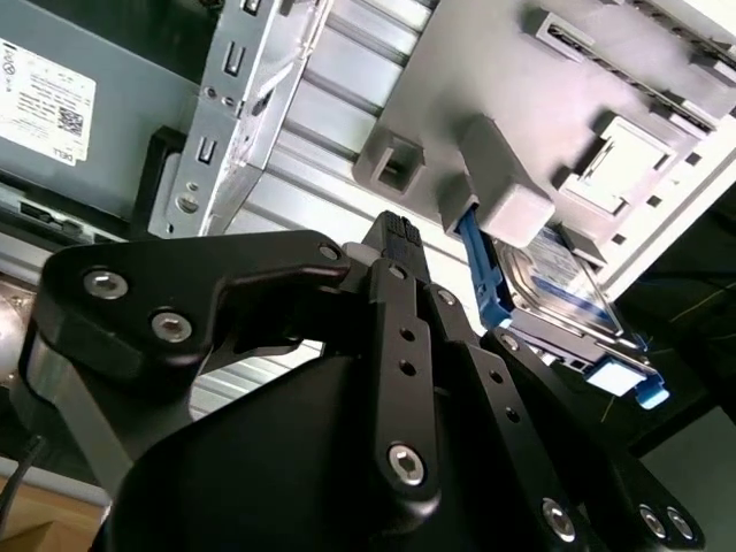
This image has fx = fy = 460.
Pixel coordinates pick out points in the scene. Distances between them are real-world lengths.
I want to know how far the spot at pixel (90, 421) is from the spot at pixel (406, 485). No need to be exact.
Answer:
About 47 mm
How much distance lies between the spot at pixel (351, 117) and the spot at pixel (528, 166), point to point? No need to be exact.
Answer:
About 140 mm
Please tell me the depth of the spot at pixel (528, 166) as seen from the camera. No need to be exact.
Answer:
About 347 mm
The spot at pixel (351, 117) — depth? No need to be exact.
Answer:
About 342 mm
